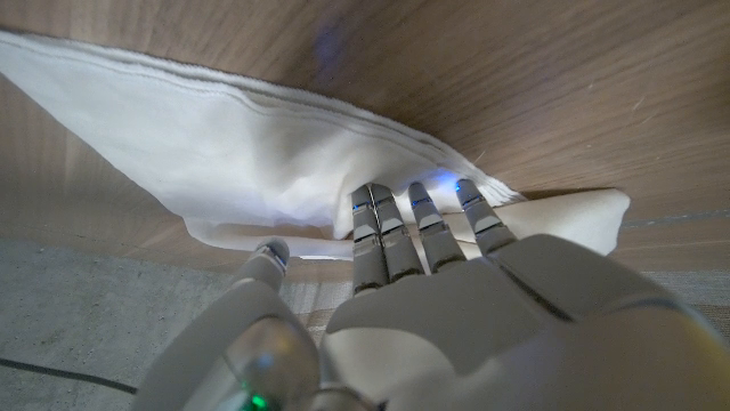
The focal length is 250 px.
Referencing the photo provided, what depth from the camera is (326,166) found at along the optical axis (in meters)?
0.158

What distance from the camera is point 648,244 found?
28.3cm

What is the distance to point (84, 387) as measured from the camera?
0.584 metres

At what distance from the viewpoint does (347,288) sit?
825mm

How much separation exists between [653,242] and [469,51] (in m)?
0.336

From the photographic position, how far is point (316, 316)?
875 mm

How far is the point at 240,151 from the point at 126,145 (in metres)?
0.078

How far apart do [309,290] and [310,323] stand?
10.8 cm

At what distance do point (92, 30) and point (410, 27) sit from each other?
13.2 centimetres

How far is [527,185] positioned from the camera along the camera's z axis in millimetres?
186

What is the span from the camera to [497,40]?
98 millimetres

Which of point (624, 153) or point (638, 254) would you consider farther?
point (638, 254)

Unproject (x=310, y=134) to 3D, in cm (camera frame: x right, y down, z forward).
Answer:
(-2.7, -4.0, 14.0)

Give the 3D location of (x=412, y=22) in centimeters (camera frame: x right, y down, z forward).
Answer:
(2.0, -6.5, 9.4)

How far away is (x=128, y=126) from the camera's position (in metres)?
0.148

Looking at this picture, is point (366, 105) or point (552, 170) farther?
point (552, 170)

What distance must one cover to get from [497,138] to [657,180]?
127 mm

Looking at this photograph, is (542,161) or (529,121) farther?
(542,161)

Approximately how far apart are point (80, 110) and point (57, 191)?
0.215 meters

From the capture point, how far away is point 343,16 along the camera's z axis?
0.310 ft

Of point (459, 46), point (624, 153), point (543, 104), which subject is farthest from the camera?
point (624, 153)

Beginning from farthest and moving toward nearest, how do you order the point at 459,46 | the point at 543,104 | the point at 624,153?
the point at 624,153, the point at 543,104, the point at 459,46

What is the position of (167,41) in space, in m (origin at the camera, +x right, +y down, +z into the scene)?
(-0.082, -0.067, 0.109)
